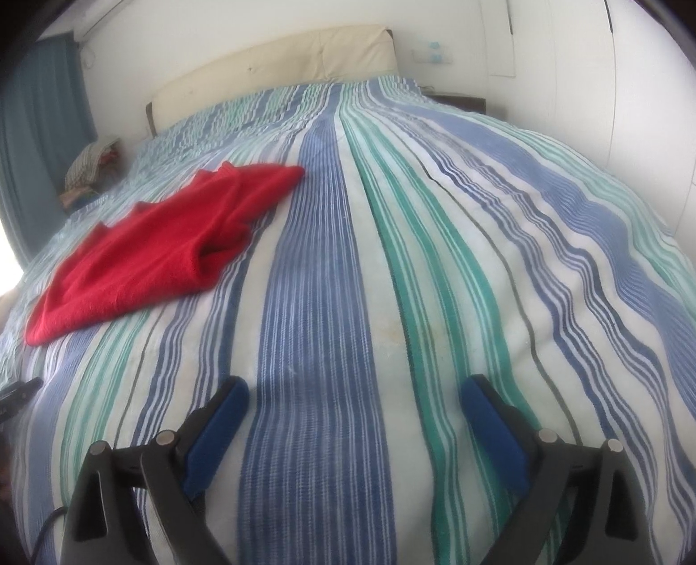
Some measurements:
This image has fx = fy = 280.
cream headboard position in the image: (x=279, y=71)
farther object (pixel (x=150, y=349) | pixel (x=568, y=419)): pixel (x=150, y=349)
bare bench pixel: bare bench not found
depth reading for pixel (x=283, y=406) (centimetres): 9
